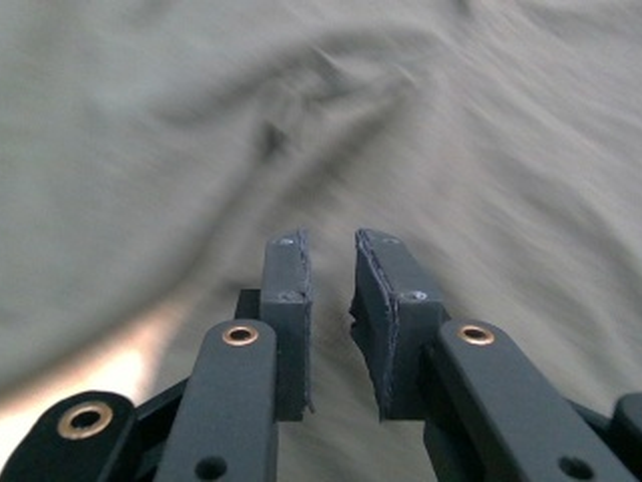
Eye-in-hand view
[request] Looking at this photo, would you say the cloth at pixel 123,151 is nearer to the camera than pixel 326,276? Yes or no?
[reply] no
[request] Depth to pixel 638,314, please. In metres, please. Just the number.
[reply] 0.13
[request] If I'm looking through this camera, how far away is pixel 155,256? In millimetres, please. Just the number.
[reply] 147
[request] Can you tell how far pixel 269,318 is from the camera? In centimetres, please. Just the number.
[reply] 8
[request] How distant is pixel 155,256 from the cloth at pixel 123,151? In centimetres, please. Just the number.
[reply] 6
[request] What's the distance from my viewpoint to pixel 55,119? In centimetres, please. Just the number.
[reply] 19
